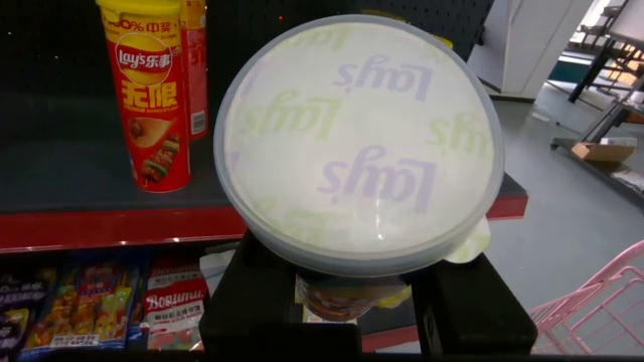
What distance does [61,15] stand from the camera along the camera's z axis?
0.50 meters

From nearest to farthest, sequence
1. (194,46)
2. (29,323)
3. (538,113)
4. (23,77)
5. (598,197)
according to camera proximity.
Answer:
1. (194,46)
2. (23,77)
3. (29,323)
4. (598,197)
5. (538,113)

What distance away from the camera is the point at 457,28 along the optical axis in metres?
0.70

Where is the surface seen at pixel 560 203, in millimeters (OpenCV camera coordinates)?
(1730, 142, 2387)

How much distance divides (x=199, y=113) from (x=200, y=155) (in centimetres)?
6.6

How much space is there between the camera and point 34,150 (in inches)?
16.92

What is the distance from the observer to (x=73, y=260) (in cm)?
72.9

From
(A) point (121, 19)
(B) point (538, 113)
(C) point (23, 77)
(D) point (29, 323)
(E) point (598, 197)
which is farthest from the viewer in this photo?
(B) point (538, 113)

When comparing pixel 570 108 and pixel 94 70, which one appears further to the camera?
pixel 570 108

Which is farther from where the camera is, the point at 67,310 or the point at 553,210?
the point at 553,210

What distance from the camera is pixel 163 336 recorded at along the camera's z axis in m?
0.66

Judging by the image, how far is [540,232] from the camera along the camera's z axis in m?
2.13

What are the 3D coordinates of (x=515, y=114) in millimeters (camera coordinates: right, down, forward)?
(1983, -710, 3368)

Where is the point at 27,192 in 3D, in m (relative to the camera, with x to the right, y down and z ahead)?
(-0.323, 0.009, 0.366)

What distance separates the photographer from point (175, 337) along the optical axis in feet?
2.17

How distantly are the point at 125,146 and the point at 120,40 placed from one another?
0.702ft

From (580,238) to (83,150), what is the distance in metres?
2.66

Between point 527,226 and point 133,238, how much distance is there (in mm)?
2363

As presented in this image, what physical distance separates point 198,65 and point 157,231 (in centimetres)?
22.9

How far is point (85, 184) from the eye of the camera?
391 mm

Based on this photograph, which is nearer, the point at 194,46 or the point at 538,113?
the point at 194,46

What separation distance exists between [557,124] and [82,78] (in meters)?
4.07

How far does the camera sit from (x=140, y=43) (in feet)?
0.98
